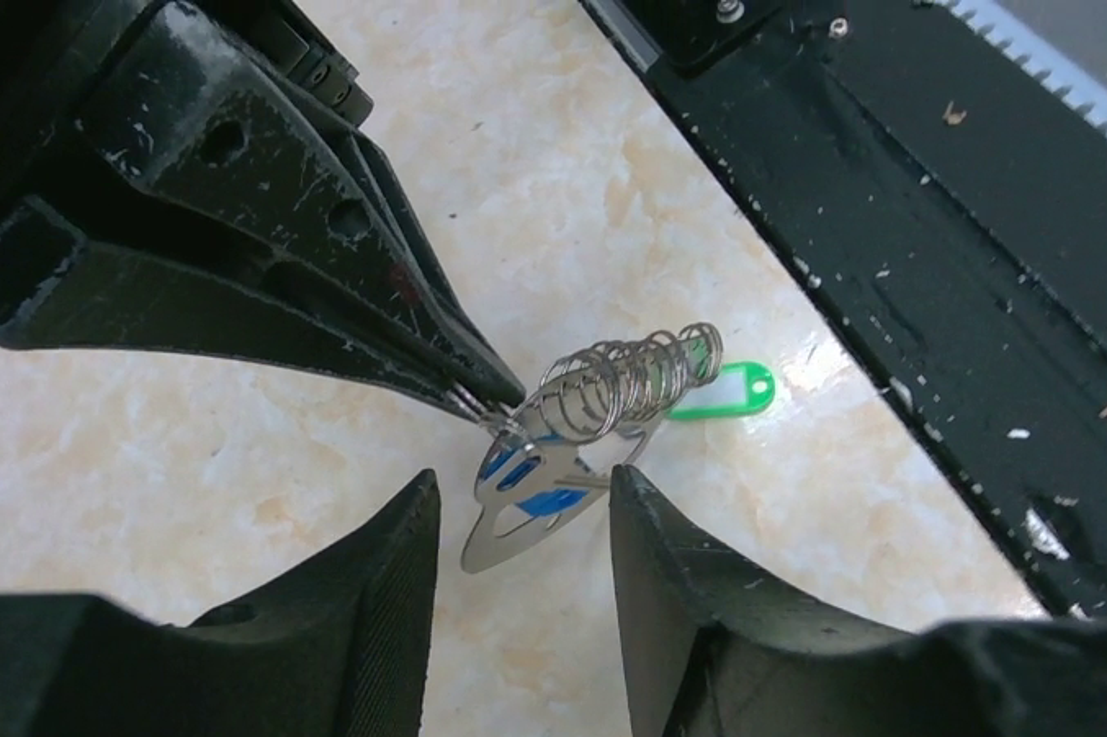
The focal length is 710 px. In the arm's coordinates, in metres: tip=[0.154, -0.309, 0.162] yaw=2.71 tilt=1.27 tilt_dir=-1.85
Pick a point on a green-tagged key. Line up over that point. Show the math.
Green-tagged key: at (739, 393)
Going straight down, the gripper lands at: (696, 567)
Offset right in the picture ≈ 0.023 m
Offset up in the picture ≈ 0.069 m
Picture right, in the arm's axes = (cos(yaw), sin(yaw)) = (cos(2.71), sin(2.71)) = (-0.908, 0.418)
Picture up, in the arm's axes = (-sin(yaw), cos(yaw)) = (-0.418, -0.908)
Move = offset right × picture right + offset up × picture up = 0.023 × (-0.908, 0.418) + 0.069 × (-0.418, -0.908) = (-0.050, -0.053) m
Goal = tip + move = (0.154, -0.309) + (-0.050, -0.053) = (0.104, -0.362) m
Length of the move = √((-0.050)² + (-0.053)²) = 0.073 m
Lined up already (within 0.02 m)? 0.073 ≥ 0.02, so no
